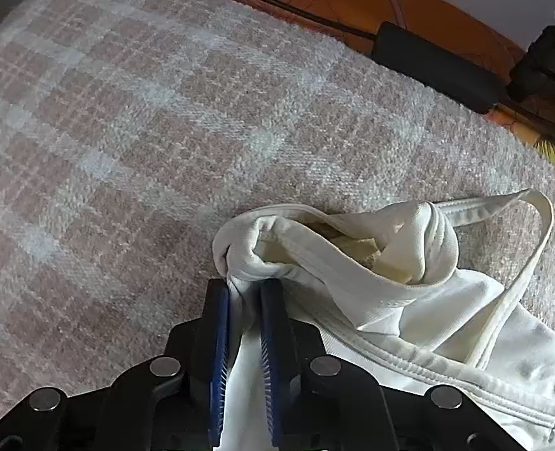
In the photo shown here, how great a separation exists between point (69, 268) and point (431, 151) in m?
0.140

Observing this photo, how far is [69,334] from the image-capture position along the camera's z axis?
10.9cm

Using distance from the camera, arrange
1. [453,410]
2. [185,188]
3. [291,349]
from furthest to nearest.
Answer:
[185,188] → [291,349] → [453,410]

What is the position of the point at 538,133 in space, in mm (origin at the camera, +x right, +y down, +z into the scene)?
(134, -42, 164)

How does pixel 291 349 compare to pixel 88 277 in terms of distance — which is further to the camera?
pixel 88 277

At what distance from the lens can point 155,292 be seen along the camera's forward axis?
0.117 meters

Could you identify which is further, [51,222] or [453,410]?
[51,222]

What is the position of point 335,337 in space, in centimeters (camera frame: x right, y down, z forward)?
(1.8, 3.4, 11.4)

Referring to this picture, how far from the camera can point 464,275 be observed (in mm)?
120

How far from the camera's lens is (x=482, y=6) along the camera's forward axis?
0.201 metres

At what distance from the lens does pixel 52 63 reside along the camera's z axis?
13.8 cm

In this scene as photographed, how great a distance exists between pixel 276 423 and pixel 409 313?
6.5cm

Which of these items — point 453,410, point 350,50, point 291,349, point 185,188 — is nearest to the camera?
point 453,410

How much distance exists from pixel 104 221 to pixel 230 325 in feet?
0.180

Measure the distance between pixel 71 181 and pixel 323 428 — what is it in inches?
4.46

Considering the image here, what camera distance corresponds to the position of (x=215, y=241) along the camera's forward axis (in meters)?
0.121

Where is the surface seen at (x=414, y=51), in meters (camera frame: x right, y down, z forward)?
(0.065, -0.078, 0.160)

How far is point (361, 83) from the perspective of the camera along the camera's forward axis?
0.152 meters

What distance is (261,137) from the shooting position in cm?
13.8

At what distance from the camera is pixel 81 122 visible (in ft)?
0.432

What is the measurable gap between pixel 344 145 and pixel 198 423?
0.108 m

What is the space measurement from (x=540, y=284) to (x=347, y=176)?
95 millimetres

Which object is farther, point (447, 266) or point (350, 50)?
point (350, 50)
